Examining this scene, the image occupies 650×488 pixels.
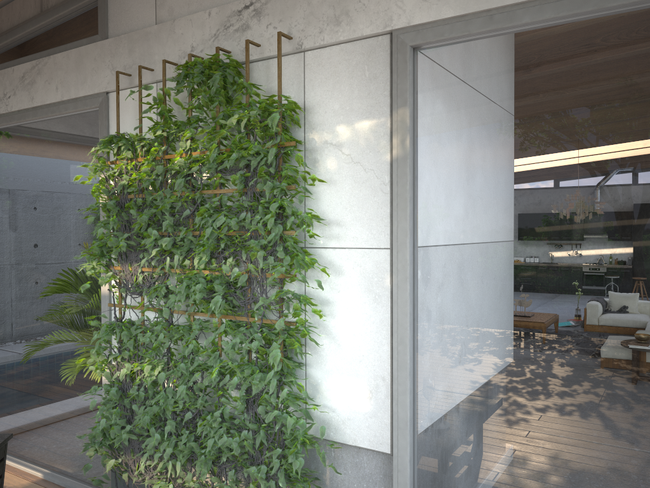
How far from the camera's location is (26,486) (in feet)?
12.8

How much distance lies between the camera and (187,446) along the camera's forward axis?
3004 mm

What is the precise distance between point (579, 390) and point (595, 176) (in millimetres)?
817

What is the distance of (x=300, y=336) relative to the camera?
2675 mm

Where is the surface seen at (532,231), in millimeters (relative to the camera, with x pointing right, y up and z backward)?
(827, 49, -2239)

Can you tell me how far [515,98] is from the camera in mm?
2265

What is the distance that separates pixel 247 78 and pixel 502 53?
123cm

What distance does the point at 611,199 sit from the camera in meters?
2.09

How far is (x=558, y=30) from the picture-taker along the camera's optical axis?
2171mm

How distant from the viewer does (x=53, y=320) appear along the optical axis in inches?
158

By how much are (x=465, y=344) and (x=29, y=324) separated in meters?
3.30

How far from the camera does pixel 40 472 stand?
407 cm

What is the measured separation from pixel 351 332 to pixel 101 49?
2.43 m

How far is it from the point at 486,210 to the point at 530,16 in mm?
769

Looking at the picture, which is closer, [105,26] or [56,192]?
[105,26]

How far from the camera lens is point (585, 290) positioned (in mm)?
2140

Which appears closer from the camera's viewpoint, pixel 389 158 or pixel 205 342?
pixel 389 158

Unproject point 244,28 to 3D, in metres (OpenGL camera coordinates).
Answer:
(-0.42, 1.12, -2.93)

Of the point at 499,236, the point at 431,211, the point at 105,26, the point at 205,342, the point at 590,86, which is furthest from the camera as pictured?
the point at 105,26

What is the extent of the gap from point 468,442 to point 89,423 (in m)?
2.64

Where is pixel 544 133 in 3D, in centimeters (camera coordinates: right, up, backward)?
(86, 43, -221)

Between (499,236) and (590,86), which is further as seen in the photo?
(499,236)

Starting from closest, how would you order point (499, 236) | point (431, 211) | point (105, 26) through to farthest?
point (499, 236)
point (431, 211)
point (105, 26)
